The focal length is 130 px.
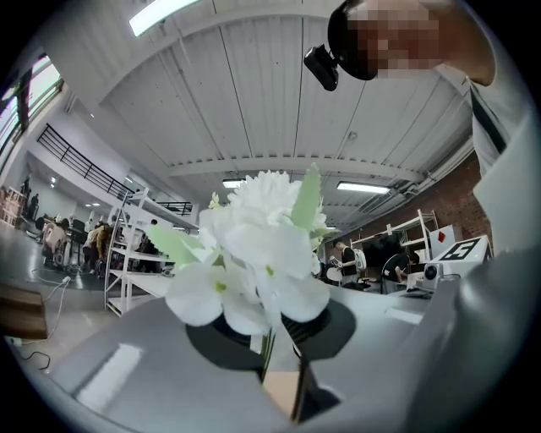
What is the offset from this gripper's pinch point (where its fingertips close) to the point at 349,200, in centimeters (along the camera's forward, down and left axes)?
(337.9, -49.5, -243.0)

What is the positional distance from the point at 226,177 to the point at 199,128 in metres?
1.290

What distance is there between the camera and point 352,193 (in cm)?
308.1

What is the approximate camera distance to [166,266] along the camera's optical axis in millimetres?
2183

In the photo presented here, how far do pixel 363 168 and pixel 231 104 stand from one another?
242.0cm

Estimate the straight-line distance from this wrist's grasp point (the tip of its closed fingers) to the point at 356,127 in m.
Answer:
2.240

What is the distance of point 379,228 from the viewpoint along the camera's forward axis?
3614 mm

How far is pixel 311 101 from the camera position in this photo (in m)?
1.191

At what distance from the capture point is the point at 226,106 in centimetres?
128.1

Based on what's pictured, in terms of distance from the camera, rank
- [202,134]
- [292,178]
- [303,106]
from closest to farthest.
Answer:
[303,106] < [202,134] < [292,178]

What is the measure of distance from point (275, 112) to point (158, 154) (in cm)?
236.2

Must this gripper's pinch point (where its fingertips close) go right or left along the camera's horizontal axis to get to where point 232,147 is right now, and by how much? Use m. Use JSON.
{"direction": "left", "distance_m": 0.617}

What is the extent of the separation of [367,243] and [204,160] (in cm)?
477.5

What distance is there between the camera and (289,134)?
1698mm

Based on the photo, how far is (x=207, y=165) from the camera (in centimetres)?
221.4

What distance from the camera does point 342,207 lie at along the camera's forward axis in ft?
12.727

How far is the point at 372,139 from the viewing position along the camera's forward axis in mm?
1545

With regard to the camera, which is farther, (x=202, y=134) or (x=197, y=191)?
(x=197, y=191)

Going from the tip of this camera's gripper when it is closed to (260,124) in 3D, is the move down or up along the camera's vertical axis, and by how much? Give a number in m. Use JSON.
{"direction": "up", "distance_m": 1.318}

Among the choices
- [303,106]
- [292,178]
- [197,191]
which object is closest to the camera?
[303,106]

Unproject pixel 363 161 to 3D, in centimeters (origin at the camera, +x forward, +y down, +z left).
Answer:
(200.8, -104.0, -181.3)

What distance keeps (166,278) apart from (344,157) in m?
3.674

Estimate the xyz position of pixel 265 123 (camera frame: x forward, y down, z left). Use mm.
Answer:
(1536, -1273, 44)

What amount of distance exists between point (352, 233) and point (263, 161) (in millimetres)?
4762

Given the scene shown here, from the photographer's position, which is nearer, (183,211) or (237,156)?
(237,156)

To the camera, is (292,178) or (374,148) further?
(292,178)

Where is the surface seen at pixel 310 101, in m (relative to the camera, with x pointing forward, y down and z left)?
(1.192, -1.377, -0.500)
